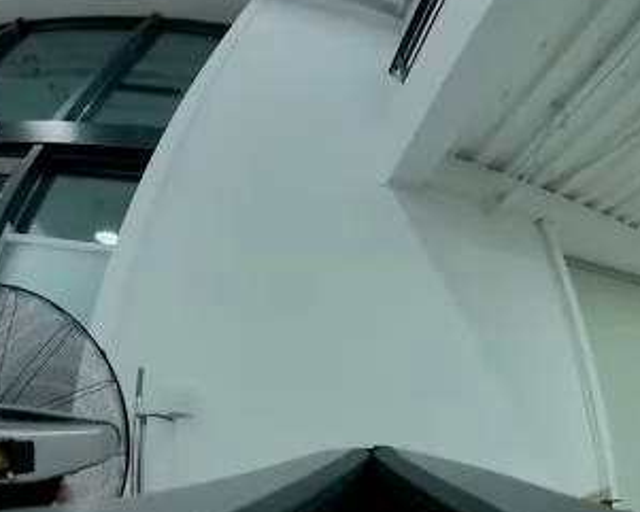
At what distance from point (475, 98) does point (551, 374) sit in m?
1.374

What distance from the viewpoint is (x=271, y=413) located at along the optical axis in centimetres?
99.8

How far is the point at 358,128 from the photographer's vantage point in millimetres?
1859

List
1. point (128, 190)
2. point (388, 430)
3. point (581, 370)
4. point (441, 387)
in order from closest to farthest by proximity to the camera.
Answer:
point (388, 430) → point (441, 387) → point (581, 370) → point (128, 190)

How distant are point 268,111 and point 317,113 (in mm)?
282

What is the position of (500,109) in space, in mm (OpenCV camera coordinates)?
(909, -798, 1463)

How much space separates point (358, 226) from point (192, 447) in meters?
1.103

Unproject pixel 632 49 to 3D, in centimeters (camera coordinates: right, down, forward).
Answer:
(138.4, -104.3, 95.8)

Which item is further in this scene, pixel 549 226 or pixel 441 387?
pixel 549 226

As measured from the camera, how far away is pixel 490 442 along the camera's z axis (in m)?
1.057

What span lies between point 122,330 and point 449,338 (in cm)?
127.7

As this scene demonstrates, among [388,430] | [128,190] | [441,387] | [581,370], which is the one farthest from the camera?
[128,190]

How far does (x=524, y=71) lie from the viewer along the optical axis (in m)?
1.254

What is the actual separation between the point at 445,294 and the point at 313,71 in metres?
1.718

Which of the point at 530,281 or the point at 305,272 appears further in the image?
the point at 530,281

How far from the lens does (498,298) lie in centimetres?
145.0

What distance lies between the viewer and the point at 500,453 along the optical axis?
1037 millimetres

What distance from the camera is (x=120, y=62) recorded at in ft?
8.575

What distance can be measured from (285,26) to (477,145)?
183.8 centimetres

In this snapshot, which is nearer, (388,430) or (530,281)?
(388,430)

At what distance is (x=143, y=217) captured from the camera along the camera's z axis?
127.9 cm

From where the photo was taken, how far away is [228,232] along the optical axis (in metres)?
1.321

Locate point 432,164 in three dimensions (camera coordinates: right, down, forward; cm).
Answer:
(55.3, -47.2, 154.0)
